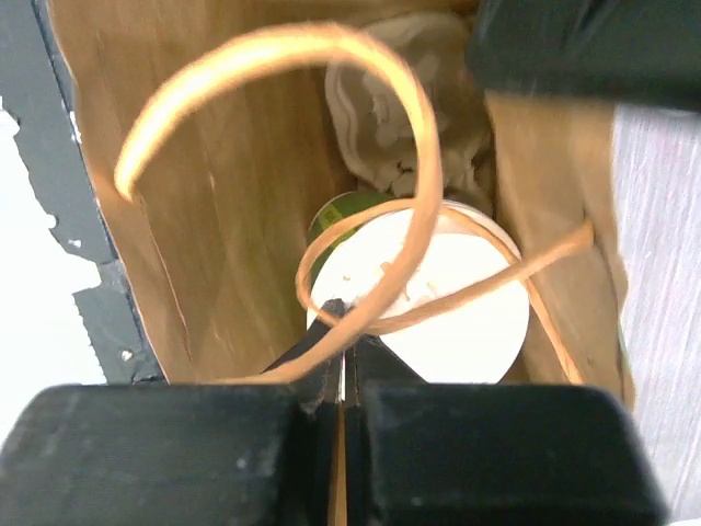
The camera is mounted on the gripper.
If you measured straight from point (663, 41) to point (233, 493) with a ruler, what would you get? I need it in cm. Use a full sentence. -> The segment joining point (663, 41) and point (233, 493) has a length of 7.7 centimeters.
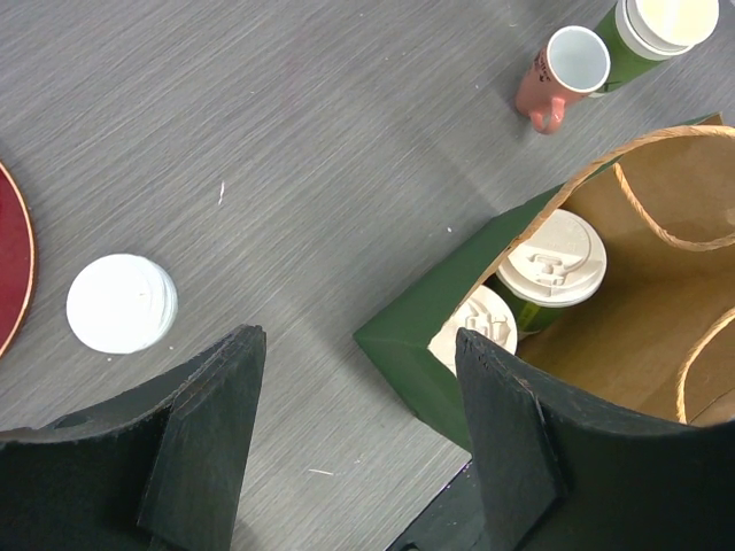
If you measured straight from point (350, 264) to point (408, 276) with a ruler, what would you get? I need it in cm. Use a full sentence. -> The segment joining point (350, 264) and point (408, 276) has a length of 6.2 centimeters.
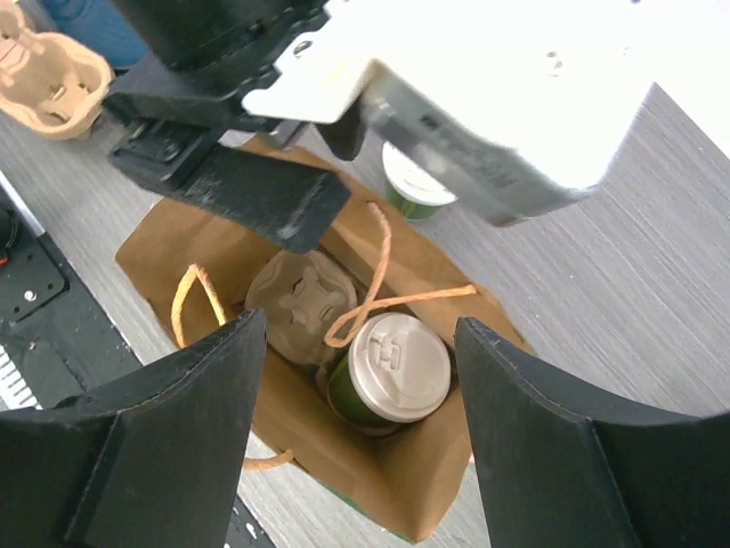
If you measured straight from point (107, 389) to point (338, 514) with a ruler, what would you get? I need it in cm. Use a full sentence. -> The segment joining point (107, 389) and point (338, 514) has a length of 43.8 centimeters.
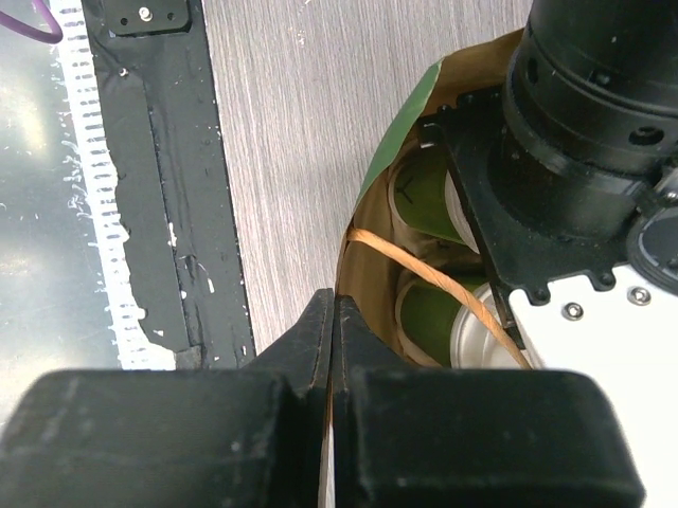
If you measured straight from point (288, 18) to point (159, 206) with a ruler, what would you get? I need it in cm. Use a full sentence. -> The segment joining point (288, 18) and point (159, 206) has a length of 20.6 centimeters.
